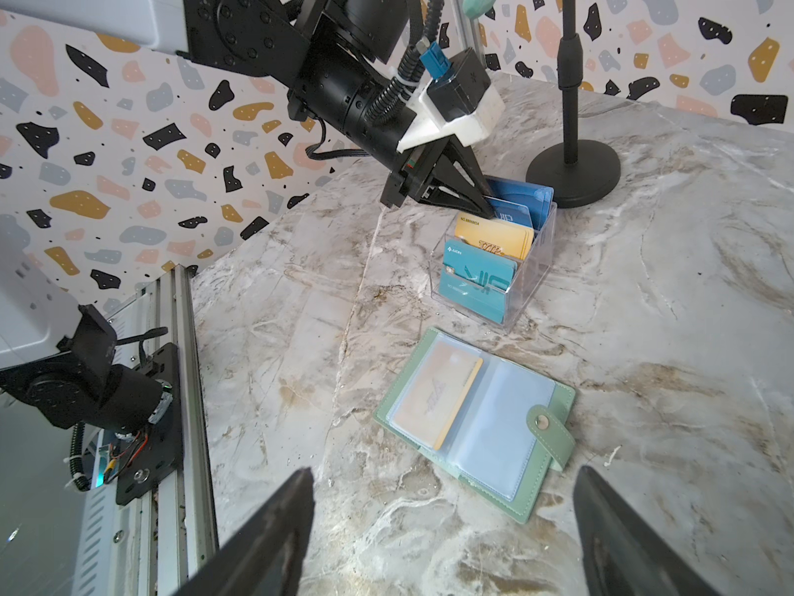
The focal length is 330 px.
Say whether the arm needs to shift left or right to align with the card holder seen at column 501, row 428. Tell me briefly.
Hmm, right.
How far ahead of the fingertips, along the gripper's axis, is the card holder seen at column 501, row 428? A rough figure will do. Tell me briefly.
That'd be 0.14 m.
